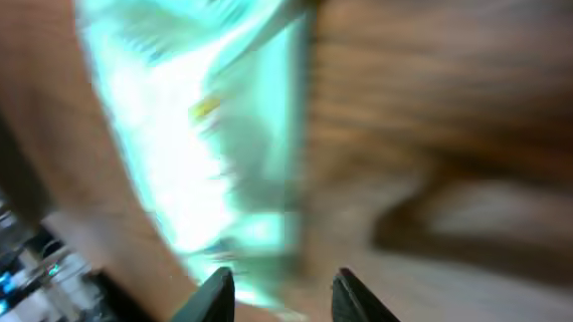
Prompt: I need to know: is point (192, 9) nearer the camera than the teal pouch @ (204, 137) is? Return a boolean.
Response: True

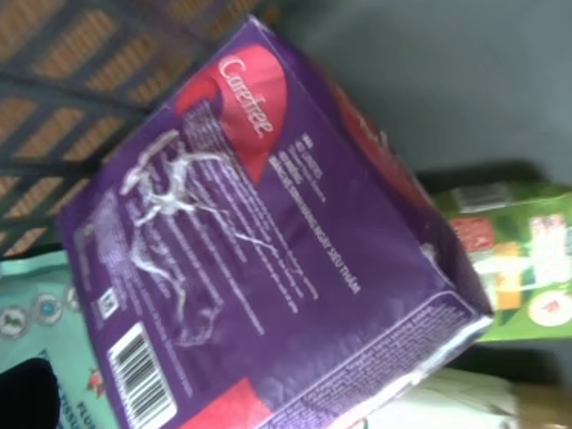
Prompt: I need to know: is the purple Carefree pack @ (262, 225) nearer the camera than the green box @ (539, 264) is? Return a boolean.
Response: True

